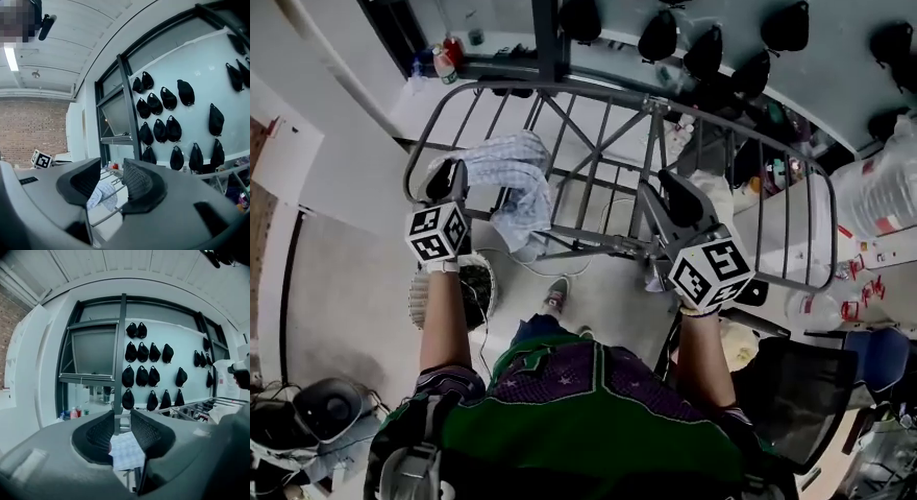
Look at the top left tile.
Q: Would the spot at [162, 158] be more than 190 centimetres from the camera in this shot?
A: No
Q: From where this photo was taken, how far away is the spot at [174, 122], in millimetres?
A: 688 millimetres
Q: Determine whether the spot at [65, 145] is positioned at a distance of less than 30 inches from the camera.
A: No
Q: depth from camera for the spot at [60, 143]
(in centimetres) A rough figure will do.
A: 171 centimetres
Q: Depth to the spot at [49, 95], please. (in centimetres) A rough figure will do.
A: 141 centimetres
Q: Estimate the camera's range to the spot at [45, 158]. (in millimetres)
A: 177 millimetres
